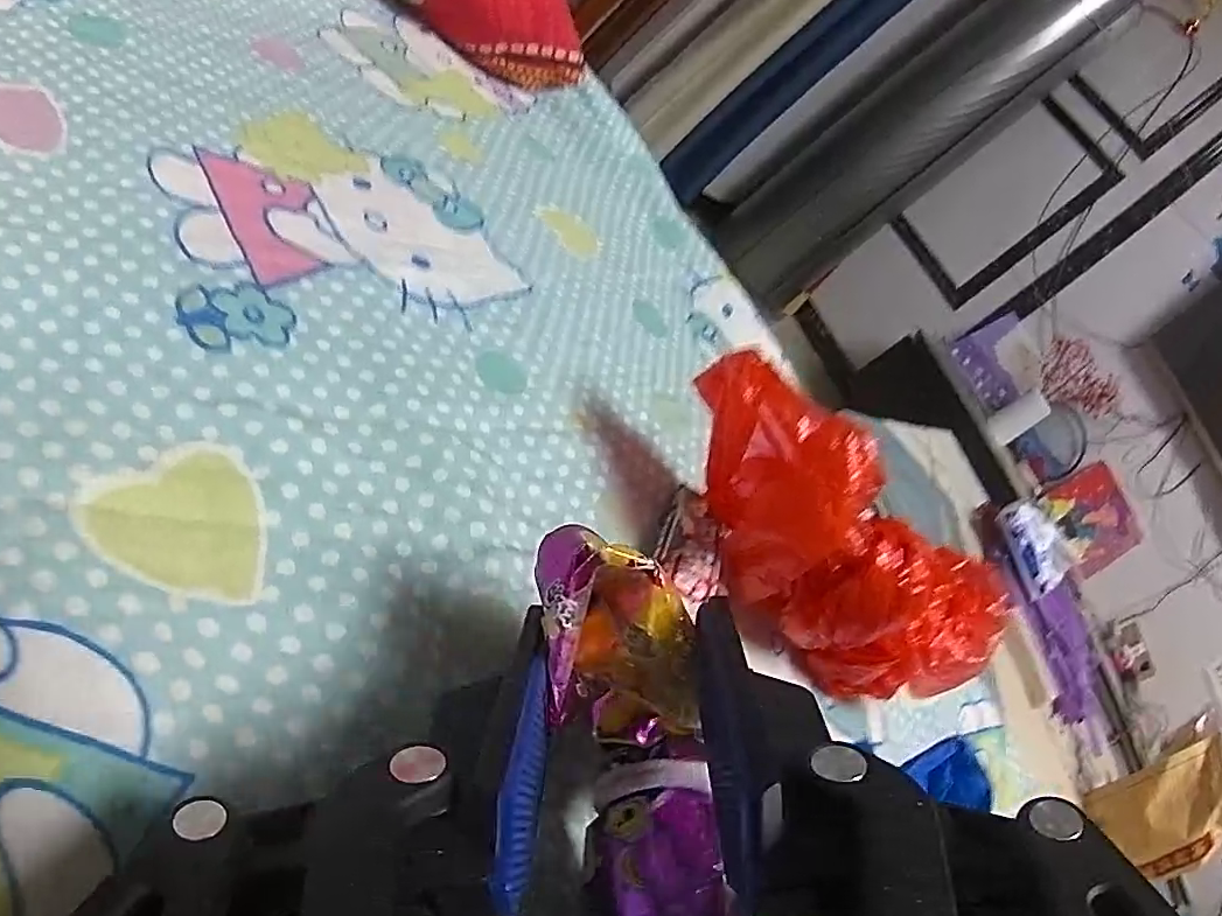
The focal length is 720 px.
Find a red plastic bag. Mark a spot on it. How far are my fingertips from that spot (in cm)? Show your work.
Where the fingertips would meet: pixel (619, 648), depth ≈ 13.1 cm
Red plastic bag: pixel (875, 610), depth ≈ 19.7 cm
Ahead = object depth - fingertip depth = 19.7 - 13.1 = 6.6 cm
Right of the fingertips ≈ 7.4 cm
Down from the fingertips ≈ 0.9 cm
Distance = √(ahead² + right² + down²) = √(6.6² + 7.4² + 0.9²) = 10.0 cm
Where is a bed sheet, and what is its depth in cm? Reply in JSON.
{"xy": [168, 351], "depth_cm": 12.4}
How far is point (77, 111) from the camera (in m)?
0.129
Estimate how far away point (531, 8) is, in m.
0.307
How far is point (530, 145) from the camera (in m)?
0.315
